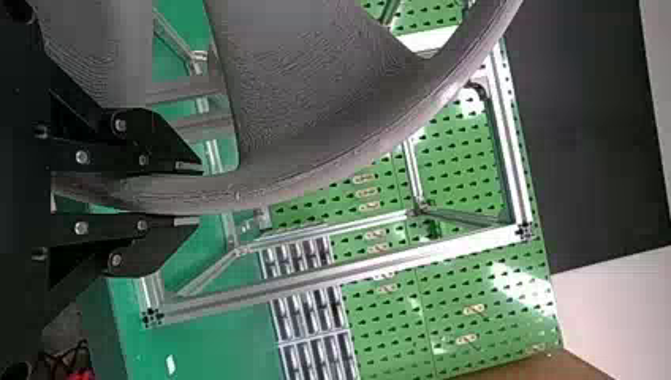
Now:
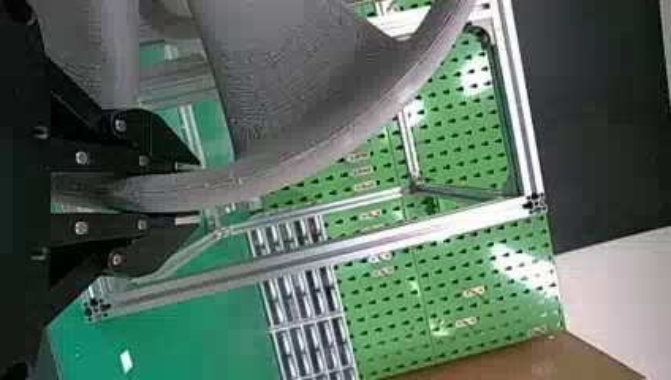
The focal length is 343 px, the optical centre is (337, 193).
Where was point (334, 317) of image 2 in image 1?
[340, 333]
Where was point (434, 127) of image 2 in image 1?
[435, 151]
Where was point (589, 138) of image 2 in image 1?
[582, 162]
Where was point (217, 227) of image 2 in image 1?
[236, 246]
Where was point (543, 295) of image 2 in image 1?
[541, 313]
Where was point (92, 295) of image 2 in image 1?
[149, 305]
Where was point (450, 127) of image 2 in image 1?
[450, 151]
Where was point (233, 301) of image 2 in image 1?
[247, 316]
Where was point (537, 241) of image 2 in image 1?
[534, 260]
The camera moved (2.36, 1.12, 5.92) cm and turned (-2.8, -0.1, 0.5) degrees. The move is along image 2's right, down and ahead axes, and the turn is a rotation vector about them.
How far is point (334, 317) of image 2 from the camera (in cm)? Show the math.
Match in image 1: (340, 333)
Lens distortion: small
Without the rotation = (340, 333) rotated by (2.8, 0.1, -0.5) degrees = (342, 314)
Disparity in x = 342 - 334 = 8 px, too small to triangulate
Depth by eye ≈ 100.8 cm
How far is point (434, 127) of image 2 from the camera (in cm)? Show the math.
Match in image 1: (435, 151)
Lens distortion: small
Without the rotation = (435, 151) rotated by (2.8, 0.1, -0.5) degrees = (436, 133)
Disparity in y = 133 - 127 = 6 px, too small to triangulate
Depth by eye ≈ 115.7 cm
